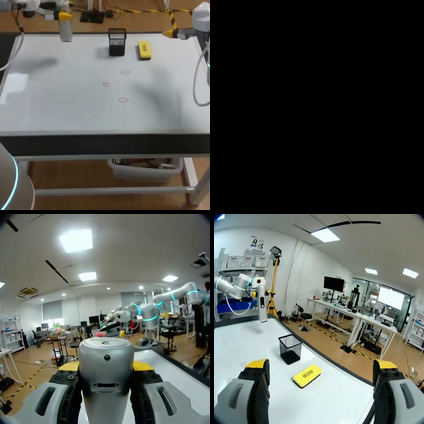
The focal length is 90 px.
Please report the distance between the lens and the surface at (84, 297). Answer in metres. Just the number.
4.78

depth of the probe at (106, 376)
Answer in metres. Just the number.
0.07

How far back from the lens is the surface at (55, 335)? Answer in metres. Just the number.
1.93

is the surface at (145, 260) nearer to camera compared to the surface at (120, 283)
Yes

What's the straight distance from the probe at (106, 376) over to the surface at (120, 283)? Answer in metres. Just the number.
4.36

